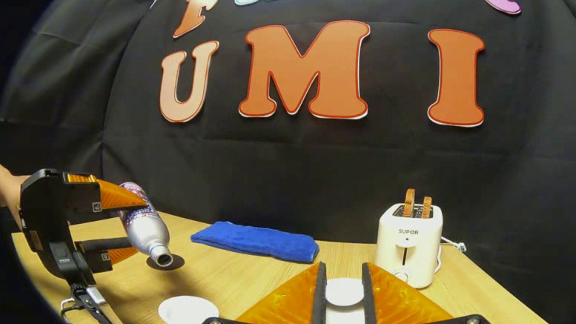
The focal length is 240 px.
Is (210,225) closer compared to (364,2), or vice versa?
(364,2)

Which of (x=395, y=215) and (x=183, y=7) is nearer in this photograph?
(x=395, y=215)

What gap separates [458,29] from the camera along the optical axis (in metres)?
0.415

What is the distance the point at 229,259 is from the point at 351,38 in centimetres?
73.4

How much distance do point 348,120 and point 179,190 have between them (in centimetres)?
69.2

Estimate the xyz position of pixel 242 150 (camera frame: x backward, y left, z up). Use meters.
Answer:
(-0.727, 0.143, 0.041)

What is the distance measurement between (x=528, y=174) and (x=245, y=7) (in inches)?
42.84

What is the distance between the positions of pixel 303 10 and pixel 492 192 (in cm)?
81.7

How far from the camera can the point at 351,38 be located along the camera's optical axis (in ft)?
1.819

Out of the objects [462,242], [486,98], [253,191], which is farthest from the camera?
[253,191]

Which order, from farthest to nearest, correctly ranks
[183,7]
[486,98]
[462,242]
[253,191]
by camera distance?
1. [183,7]
2. [253,191]
3. [462,242]
4. [486,98]

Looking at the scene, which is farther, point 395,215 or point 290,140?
point 290,140

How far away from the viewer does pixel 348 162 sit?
60.4 cm

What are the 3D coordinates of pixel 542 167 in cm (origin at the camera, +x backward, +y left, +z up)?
(-34.1, -63.0, -1.7)

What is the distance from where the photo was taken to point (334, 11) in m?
0.571

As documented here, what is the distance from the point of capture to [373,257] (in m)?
0.533

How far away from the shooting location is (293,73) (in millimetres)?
637

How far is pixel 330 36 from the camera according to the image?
1.902ft

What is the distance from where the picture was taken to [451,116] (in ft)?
1.516

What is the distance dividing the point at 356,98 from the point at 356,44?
18.0 centimetres

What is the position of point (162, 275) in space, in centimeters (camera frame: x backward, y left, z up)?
(-43.1, 30.3, -28.2)

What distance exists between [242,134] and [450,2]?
77.6 cm

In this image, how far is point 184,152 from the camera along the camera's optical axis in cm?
83.1
